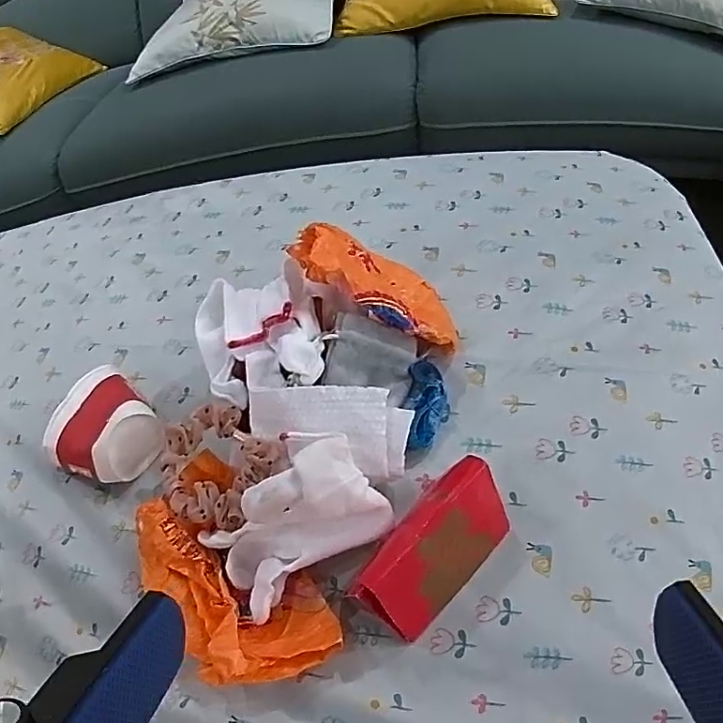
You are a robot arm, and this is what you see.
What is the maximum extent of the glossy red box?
Probably 9.5 cm.

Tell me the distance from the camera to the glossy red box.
Maybe 29.0 cm.

